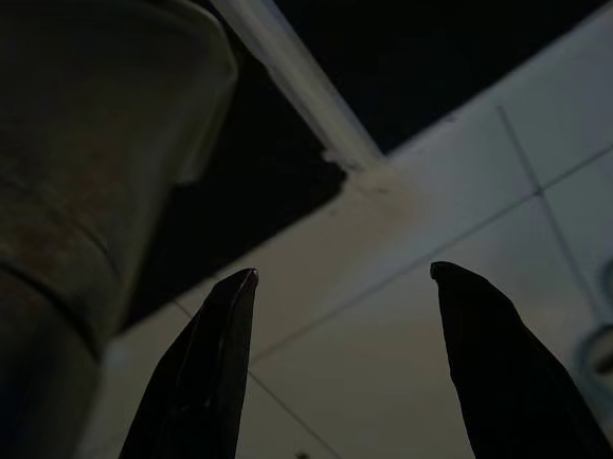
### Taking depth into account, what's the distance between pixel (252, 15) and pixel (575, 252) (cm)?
61.7 cm.

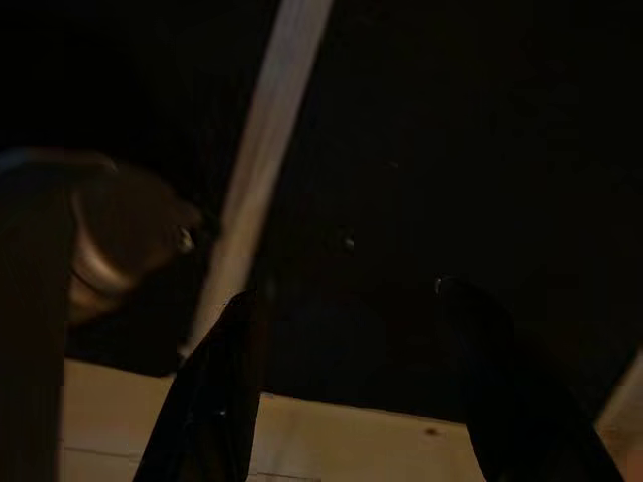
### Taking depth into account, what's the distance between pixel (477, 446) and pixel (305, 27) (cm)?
53.6 cm.

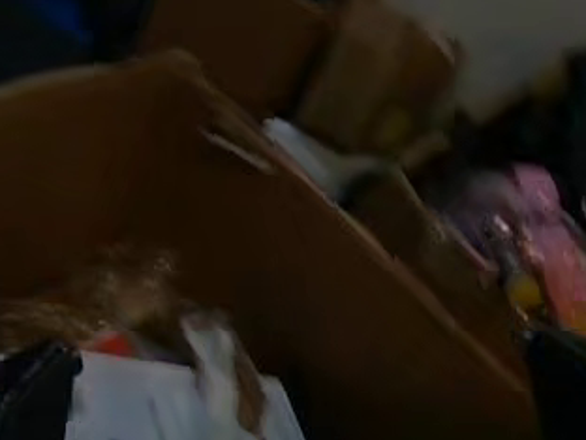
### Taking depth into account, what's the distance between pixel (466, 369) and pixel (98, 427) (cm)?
19.1 cm.

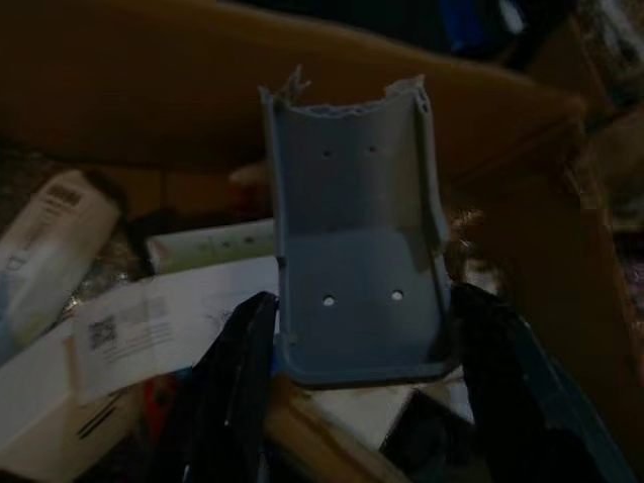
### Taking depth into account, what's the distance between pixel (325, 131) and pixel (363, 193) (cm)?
2.3 cm.

